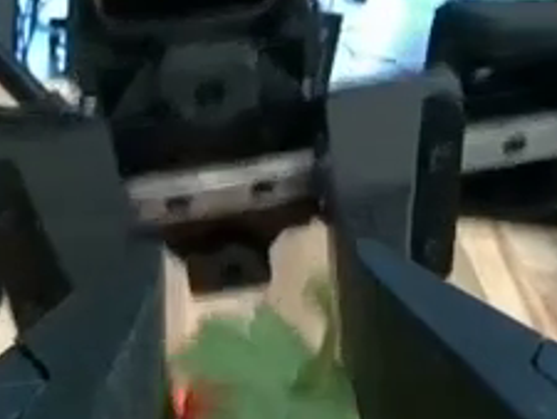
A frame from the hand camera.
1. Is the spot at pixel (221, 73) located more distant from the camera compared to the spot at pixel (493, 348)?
yep
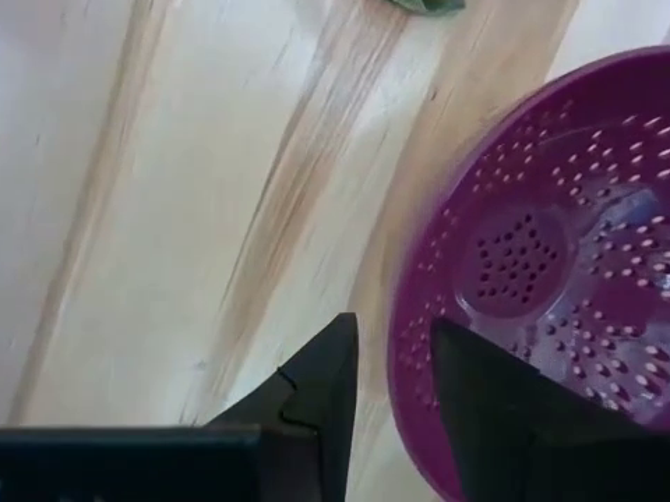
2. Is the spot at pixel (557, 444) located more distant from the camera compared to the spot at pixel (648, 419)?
nope
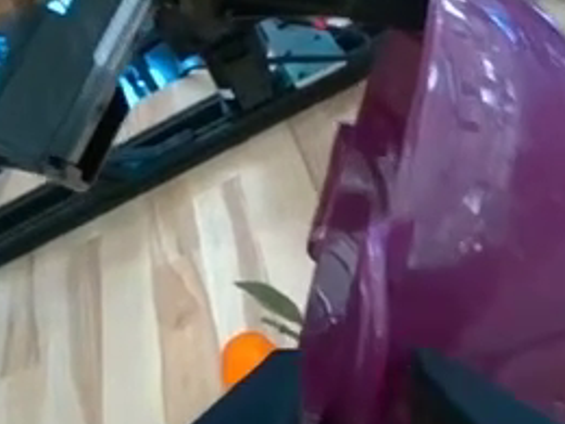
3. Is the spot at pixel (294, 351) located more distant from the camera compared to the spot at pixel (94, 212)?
nope
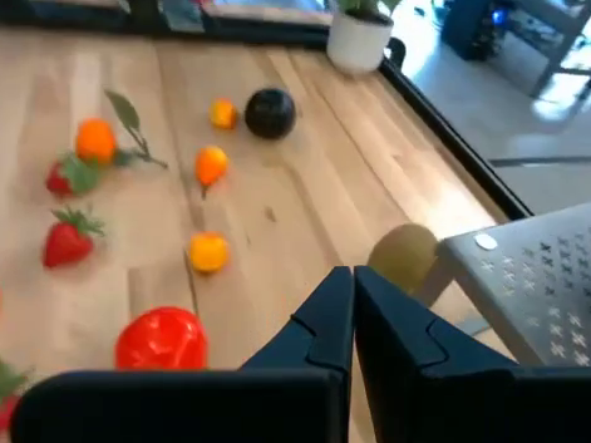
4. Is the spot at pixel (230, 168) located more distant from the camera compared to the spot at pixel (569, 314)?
yep
